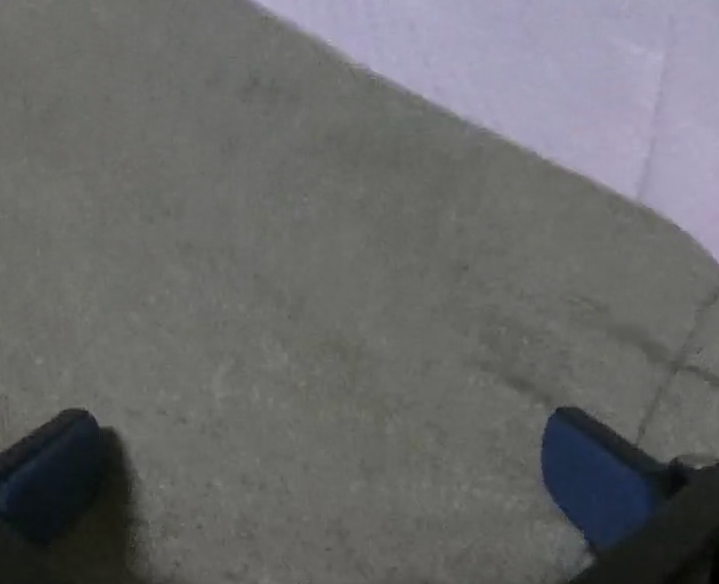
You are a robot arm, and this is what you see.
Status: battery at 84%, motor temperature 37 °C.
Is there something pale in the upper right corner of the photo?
Yes, there is
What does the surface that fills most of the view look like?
It is a dull grey, speckled surface with some darker marks and thin lines.
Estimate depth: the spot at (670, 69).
328 millimeters.
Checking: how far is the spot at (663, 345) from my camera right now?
170 millimeters.
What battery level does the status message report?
84%
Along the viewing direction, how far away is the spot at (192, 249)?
175 millimeters.
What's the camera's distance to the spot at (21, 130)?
202 millimeters.
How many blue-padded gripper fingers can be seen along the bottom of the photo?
Two
